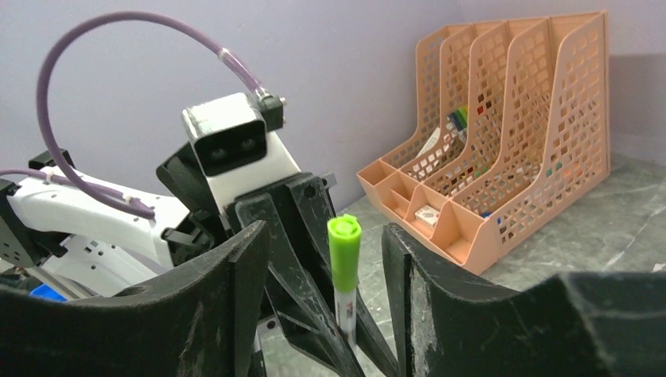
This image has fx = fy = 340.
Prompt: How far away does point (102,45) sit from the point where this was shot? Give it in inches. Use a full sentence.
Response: Seen from the camera, point (102,45) lies at a depth of 22.5 inches.

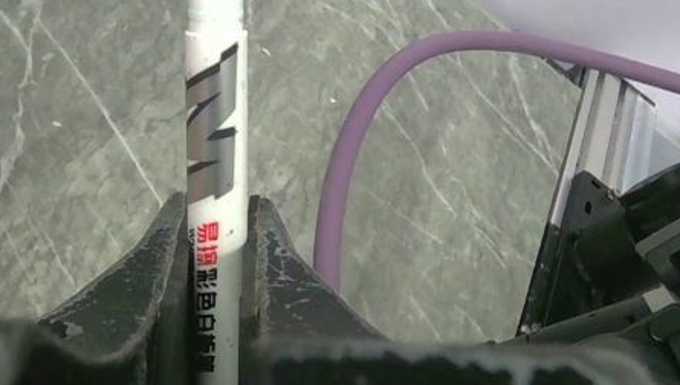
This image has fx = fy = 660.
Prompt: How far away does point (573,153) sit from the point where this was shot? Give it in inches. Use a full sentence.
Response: Seen from the camera, point (573,153) lies at a depth of 26.2 inches.

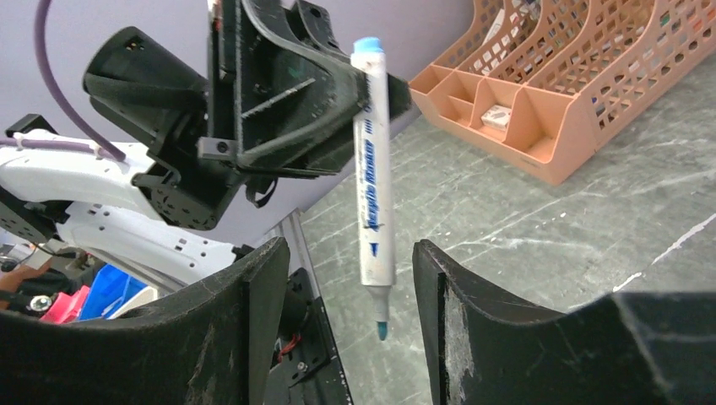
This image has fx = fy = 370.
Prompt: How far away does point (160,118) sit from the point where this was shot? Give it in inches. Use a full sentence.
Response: Seen from the camera, point (160,118) lies at a depth of 9.7 inches.

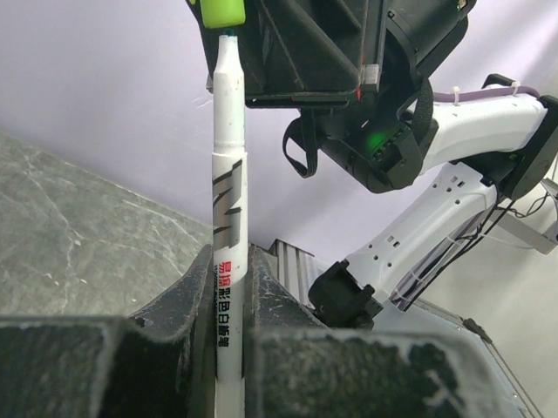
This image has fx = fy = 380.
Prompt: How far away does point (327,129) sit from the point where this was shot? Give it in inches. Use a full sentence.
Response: Seen from the camera, point (327,129) lies at a depth of 10.5 inches.

